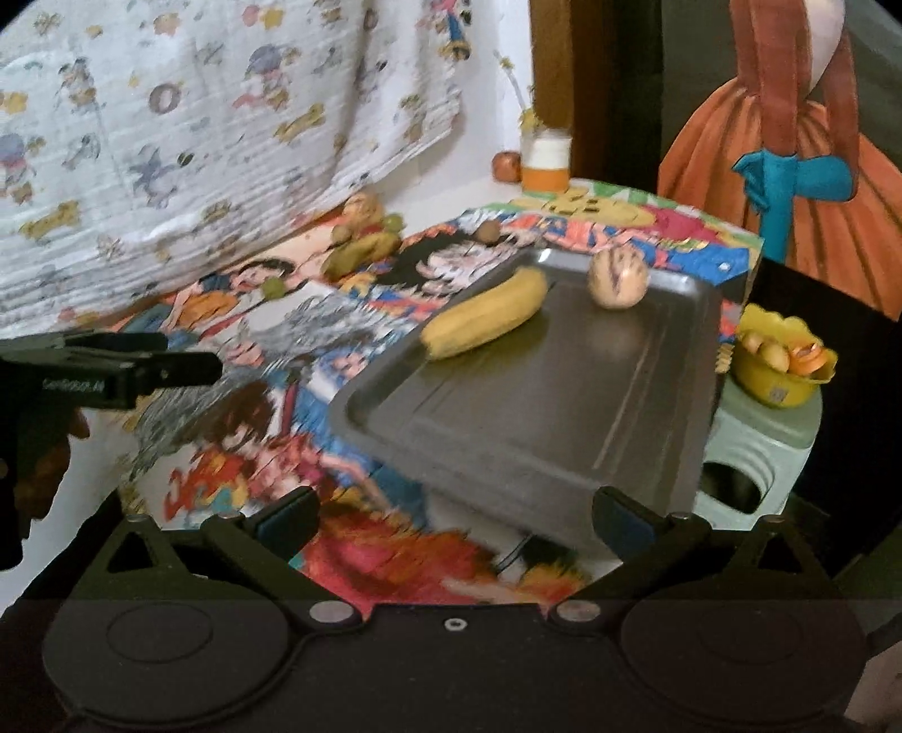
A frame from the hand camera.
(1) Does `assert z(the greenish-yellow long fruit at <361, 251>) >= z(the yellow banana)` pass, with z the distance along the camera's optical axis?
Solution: yes
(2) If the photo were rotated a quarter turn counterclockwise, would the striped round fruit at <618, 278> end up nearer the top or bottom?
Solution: top
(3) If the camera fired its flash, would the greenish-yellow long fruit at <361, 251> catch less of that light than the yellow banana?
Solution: yes
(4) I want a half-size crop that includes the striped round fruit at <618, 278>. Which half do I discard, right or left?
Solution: left
